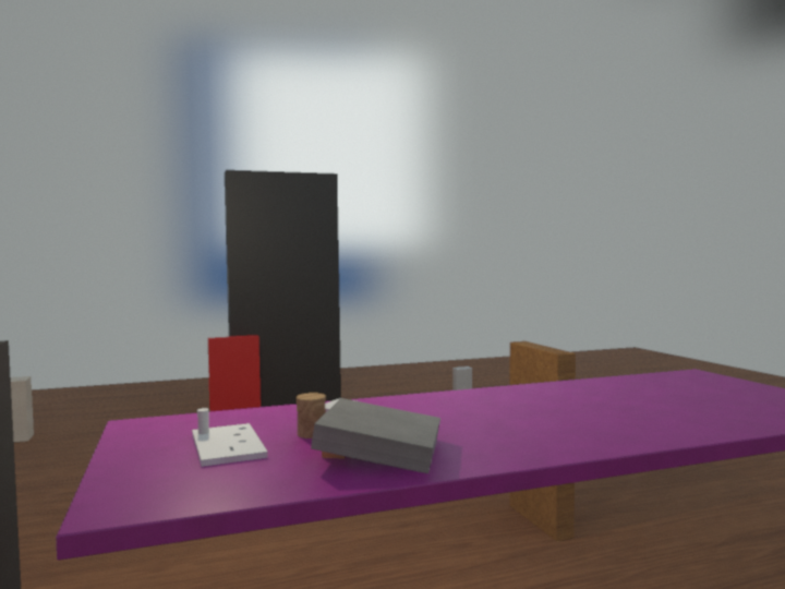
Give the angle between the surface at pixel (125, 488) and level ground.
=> 0 degrees.
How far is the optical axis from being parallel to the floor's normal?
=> 86 degrees.
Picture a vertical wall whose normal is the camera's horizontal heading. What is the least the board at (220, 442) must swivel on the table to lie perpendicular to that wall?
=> 22 degrees.
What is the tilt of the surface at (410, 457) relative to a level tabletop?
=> 90 degrees.
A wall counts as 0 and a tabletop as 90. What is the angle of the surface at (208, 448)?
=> 90 degrees.
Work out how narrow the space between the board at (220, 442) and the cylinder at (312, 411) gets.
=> 7cm.
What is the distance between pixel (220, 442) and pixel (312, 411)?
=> 16cm.
